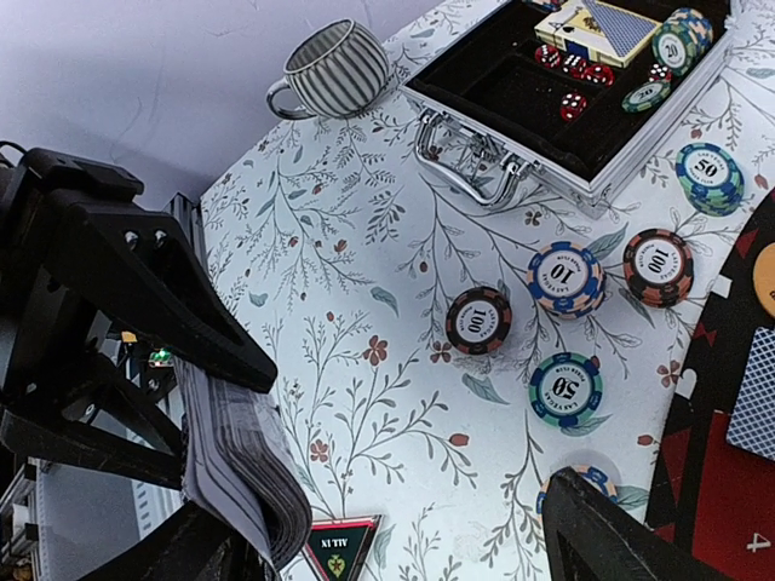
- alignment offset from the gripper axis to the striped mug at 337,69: left 4.8 cm / up 12.4 cm
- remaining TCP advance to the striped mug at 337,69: 33.3 cm
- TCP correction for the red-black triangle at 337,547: left 3.3 cm / down 14.5 cm
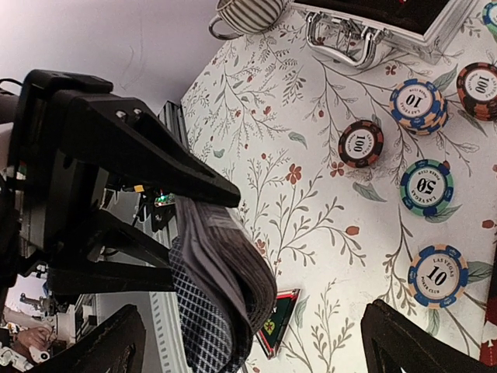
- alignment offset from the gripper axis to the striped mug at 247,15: left 0.3 cm / up 16.7 cm
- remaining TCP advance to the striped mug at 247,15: 33.8 cm
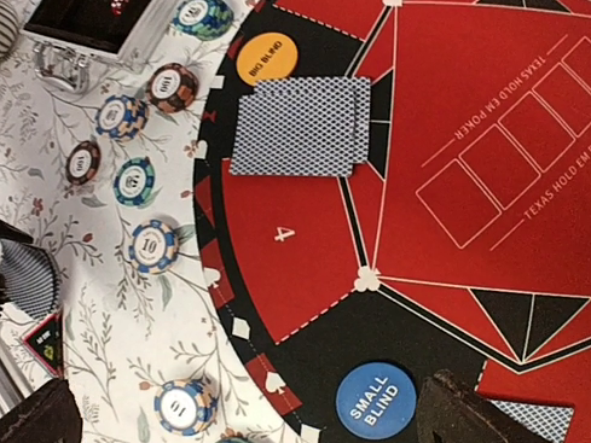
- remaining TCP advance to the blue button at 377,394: 8.0 cm
